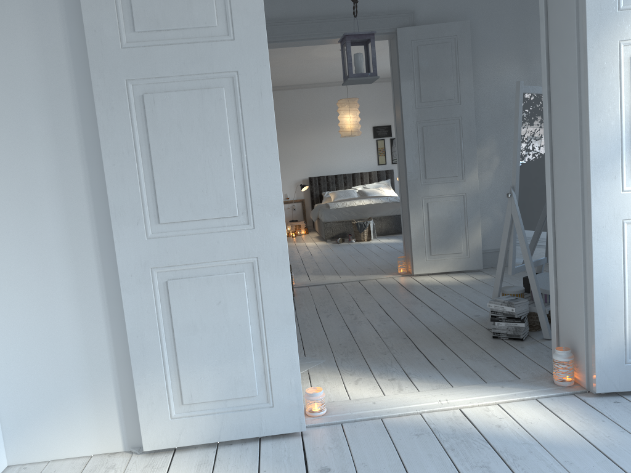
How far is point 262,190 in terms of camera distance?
213 centimetres

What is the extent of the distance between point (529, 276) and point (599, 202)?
1.01m

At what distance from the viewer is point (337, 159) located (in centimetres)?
1079

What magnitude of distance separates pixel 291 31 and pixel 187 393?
3.82 metres

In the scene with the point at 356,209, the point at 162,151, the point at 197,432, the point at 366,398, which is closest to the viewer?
the point at 162,151

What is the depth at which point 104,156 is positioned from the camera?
2.07 metres

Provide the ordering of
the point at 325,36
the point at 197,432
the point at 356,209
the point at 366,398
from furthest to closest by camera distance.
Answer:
1. the point at 356,209
2. the point at 325,36
3. the point at 366,398
4. the point at 197,432

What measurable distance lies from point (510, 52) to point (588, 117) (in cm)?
339

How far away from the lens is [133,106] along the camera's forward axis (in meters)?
2.06

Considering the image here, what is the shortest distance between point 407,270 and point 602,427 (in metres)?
3.53

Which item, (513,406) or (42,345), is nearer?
(42,345)

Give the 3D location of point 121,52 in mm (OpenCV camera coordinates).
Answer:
(-723, -721, 2031)

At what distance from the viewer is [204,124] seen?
209 centimetres

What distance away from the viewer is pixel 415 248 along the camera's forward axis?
5321 mm

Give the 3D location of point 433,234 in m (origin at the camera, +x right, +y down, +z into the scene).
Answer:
(1.14, -0.11, 5.29)

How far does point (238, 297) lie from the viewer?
7.15ft

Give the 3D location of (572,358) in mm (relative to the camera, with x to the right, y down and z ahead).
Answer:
(1163, 509, 2476)

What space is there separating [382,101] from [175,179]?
30.2 feet

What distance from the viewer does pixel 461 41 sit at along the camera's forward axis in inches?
198

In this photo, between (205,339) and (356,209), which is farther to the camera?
(356,209)

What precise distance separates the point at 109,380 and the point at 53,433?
1.05 feet

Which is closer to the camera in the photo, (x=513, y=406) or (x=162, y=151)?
(x=162, y=151)

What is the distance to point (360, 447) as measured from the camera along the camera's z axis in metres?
2.14
